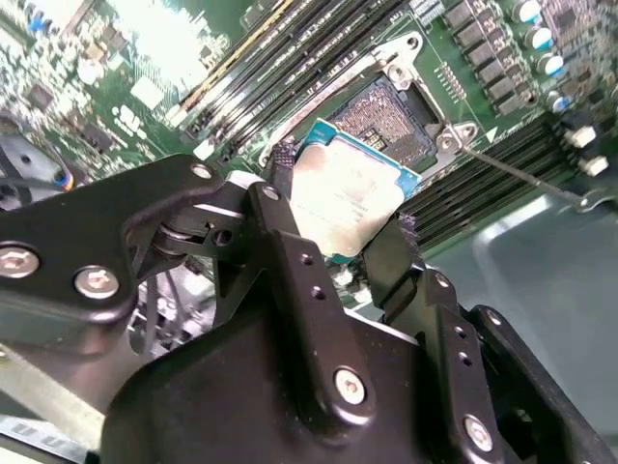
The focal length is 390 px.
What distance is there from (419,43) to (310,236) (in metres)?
0.10

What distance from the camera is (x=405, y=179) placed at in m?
0.14

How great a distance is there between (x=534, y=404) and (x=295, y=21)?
16.9cm

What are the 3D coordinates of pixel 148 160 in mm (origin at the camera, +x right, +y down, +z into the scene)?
(-91, -39, 218)

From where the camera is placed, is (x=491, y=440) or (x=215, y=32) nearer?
(x=491, y=440)

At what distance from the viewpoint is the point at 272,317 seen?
0.250 feet

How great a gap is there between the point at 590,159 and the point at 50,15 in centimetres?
26.7

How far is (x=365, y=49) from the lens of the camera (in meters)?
0.18

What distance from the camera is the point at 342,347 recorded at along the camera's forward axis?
0.07 metres

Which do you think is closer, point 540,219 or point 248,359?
point 248,359

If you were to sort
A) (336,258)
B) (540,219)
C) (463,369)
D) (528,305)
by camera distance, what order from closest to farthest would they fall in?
1. (463,369)
2. (336,258)
3. (528,305)
4. (540,219)

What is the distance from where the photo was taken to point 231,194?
11.1 cm

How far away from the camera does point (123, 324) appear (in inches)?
2.40

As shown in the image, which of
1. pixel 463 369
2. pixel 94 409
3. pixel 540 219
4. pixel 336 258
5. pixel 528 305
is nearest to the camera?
pixel 94 409

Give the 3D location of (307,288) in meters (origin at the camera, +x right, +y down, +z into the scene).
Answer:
(0.000, 0.012, 0.077)

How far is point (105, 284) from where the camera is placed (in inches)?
2.43

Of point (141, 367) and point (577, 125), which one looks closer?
point (141, 367)

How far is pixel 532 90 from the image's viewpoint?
0.19m

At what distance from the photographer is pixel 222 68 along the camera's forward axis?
0.18m

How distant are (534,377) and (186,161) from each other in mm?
104

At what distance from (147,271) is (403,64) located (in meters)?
0.15

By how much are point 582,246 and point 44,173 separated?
309 mm

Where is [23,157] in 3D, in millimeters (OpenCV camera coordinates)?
(-173, -45, 231)
